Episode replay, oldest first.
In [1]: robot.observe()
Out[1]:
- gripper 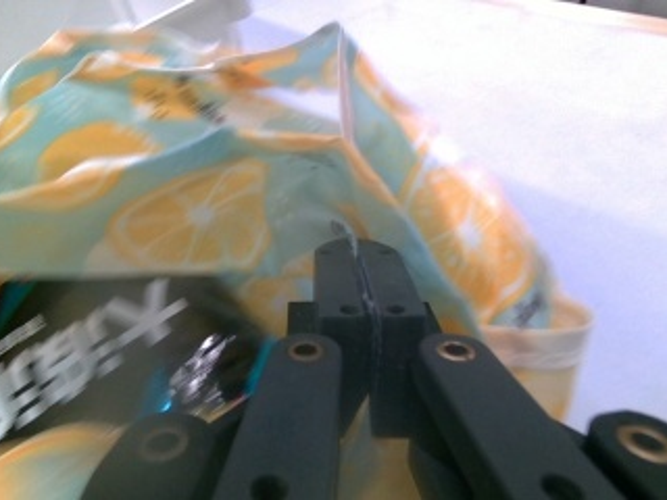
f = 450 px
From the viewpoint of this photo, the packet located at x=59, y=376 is 0.106 m away.
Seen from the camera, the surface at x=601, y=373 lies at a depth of 0.164 m.
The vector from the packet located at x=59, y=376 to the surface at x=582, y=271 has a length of 0.190 m.
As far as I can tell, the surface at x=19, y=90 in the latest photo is 0.161 m from the camera.
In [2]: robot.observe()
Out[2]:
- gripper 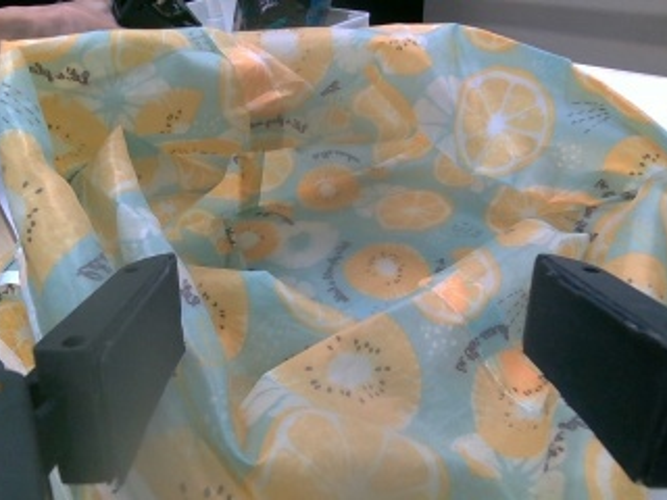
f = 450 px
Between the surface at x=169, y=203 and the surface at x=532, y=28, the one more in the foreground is the surface at x=169, y=203.
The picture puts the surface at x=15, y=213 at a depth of 0.133 m.
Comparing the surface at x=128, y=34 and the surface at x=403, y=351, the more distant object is the surface at x=128, y=34.
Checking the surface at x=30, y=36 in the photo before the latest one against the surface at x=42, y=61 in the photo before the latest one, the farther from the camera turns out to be the surface at x=30, y=36 in the photo before the latest one.
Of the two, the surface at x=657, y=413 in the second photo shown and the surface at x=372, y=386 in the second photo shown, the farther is the surface at x=372, y=386 in the second photo shown.
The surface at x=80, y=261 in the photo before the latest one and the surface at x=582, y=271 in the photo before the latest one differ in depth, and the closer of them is the surface at x=80, y=261 in the photo before the latest one.
